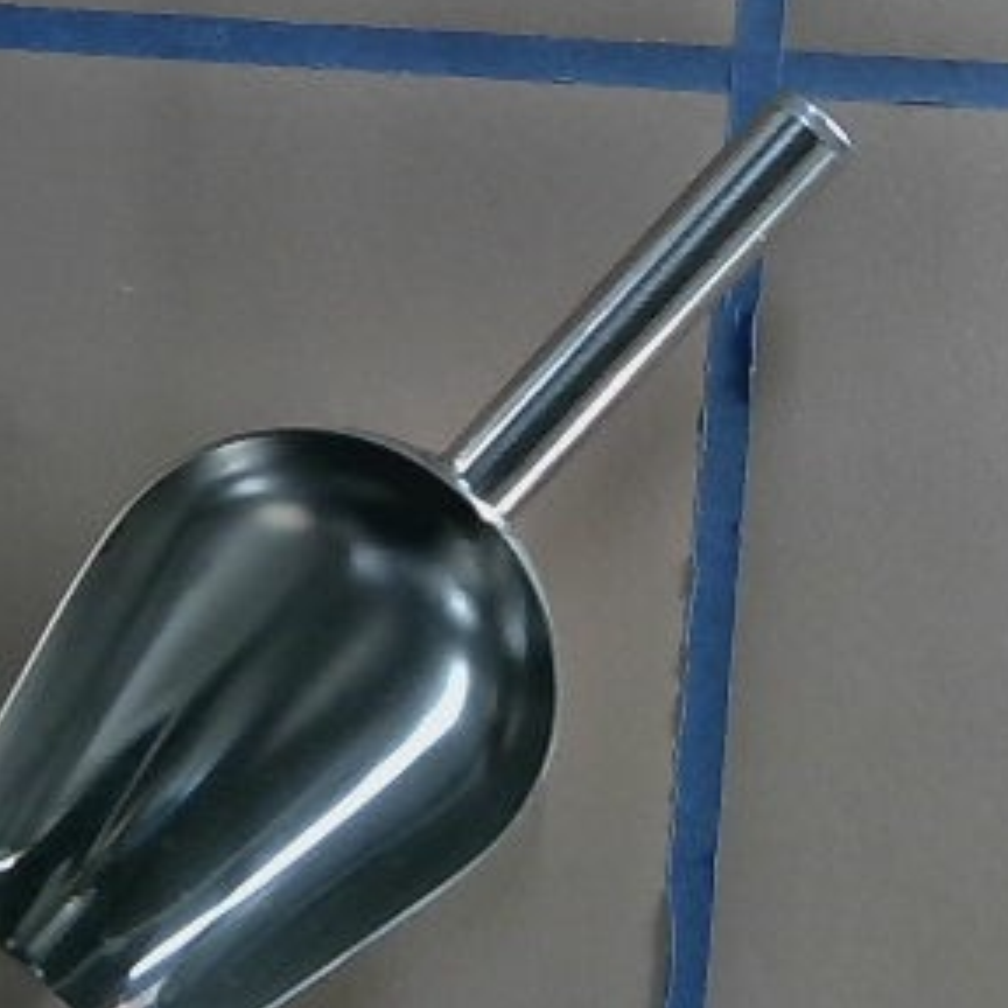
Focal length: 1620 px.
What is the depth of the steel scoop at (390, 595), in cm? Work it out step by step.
Actual size: about 23.7 cm
Opposite edges: (21, 965), (845, 141)
Apparent size = sqrt((845 - 21)^2 + (965 - 141)^2) = 1165 px
Depth = focal length * actual size / apparent size = 1620 * 23.7 / 1165 = 33.0 cm
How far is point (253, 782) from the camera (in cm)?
33.0
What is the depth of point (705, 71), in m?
0.354
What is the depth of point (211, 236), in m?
0.361
